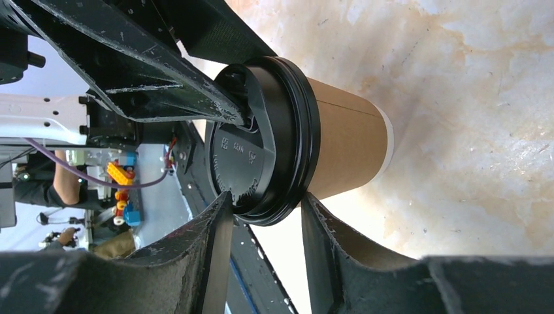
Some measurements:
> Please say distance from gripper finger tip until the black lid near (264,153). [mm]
Approximately 31 mm
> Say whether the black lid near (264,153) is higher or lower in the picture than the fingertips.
Higher
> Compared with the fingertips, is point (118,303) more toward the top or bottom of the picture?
Bottom
